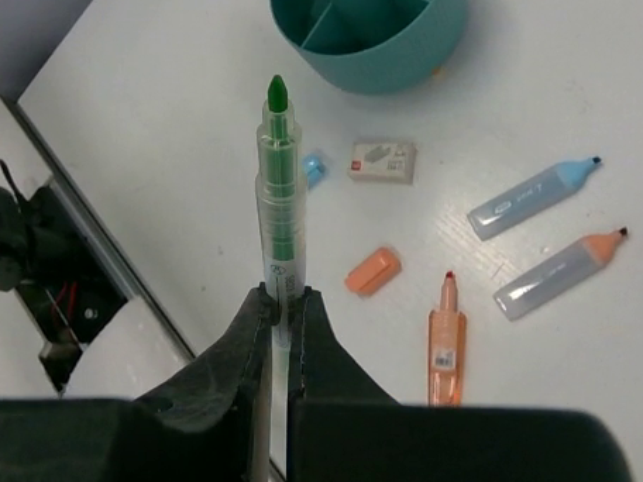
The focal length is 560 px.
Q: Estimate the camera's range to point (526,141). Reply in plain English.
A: I'd estimate 0.436 meters.
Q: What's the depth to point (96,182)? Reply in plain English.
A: 0.622 meters from the camera.
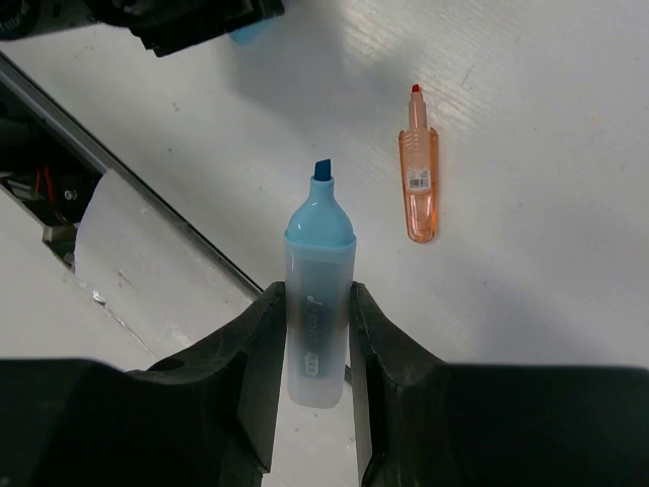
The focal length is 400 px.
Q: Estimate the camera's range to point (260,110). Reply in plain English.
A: I'd estimate 0.336 meters.
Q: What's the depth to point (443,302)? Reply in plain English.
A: 0.311 meters from the camera.
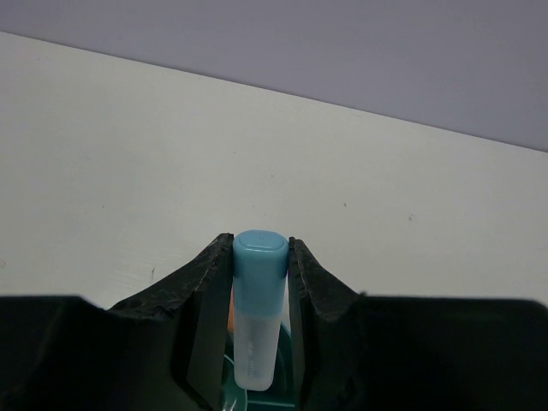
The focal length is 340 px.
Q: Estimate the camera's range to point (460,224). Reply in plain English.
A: I'd estimate 0.410 meters.
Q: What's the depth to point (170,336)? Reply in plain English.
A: 0.055 meters from the camera.
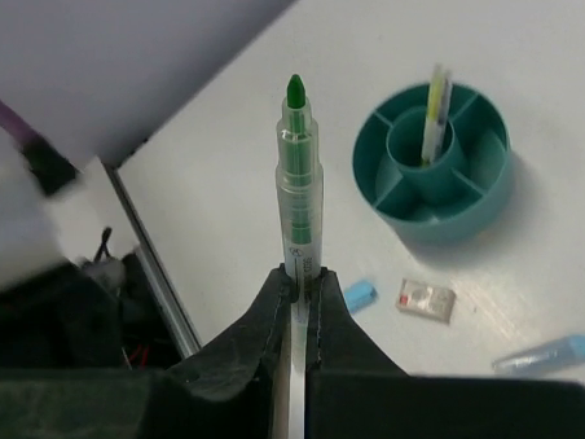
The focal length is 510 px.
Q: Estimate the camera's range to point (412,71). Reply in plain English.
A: I'd estimate 0.613 meters.
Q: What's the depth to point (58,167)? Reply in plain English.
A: 0.174 meters from the camera.
